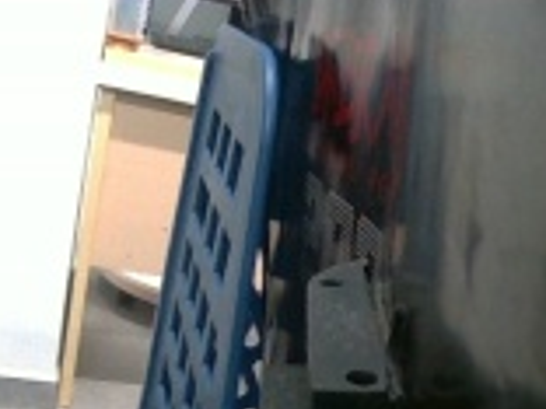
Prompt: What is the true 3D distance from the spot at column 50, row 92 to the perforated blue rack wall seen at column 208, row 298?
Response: 1.30 m.

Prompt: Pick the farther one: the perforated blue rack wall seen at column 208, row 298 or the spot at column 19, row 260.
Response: The spot at column 19, row 260.

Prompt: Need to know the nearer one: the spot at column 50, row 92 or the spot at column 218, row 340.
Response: The spot at column 218, row 340.

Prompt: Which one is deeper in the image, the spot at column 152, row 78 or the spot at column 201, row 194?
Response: The spot at column 152, row 78.

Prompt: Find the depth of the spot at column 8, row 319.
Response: 1.50 m.

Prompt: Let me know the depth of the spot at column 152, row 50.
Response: 1.53 m.

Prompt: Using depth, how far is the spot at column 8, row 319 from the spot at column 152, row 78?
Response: 0.55 m.

